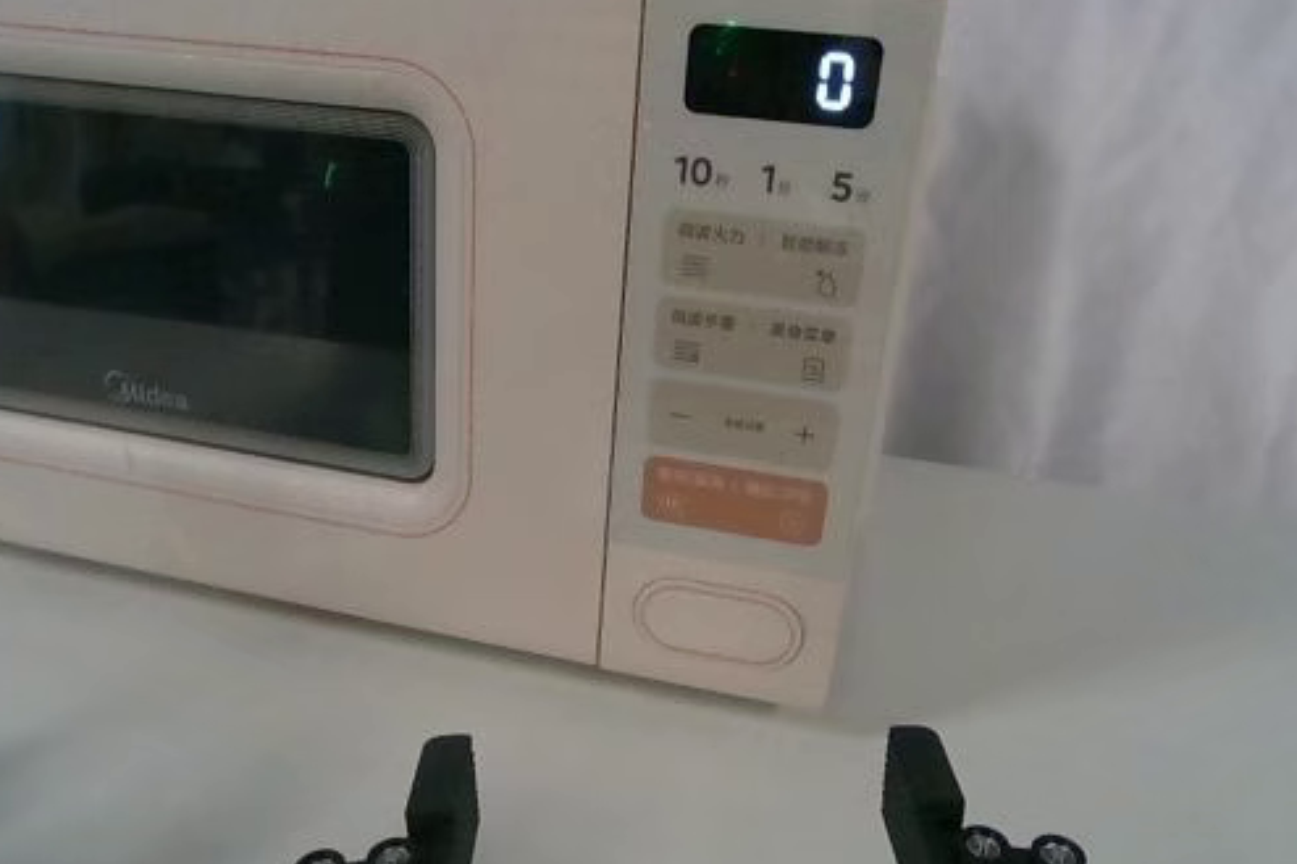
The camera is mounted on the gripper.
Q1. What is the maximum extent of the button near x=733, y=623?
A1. 5.7 centimetres

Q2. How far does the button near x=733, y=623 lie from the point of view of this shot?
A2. 34.9 centimetres

